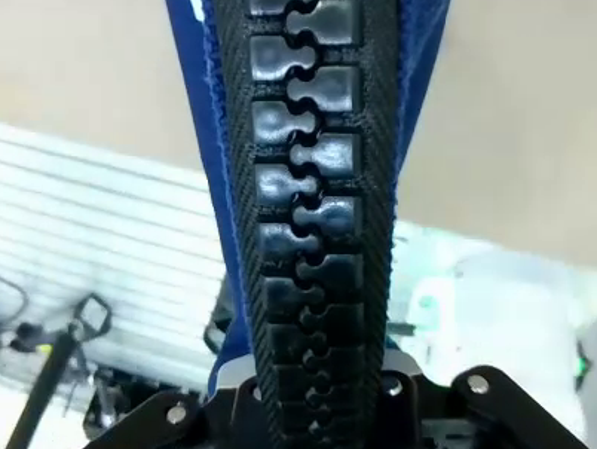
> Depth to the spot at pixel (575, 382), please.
42.4 centimeters.
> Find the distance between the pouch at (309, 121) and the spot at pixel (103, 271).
59.4 centimeters.
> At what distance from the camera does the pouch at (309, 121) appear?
6.3 centimeters.
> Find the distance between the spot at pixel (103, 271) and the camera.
60.7 centimeters.
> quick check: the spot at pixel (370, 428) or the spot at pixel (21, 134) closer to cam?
The spot at pixel (370, 428).
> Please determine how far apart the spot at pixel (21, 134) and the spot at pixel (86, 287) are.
22.2 centimeters.
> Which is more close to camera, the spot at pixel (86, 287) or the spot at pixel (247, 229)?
The spot at pixel (247, 229).
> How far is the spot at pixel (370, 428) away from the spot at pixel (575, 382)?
42.4 centimeters.
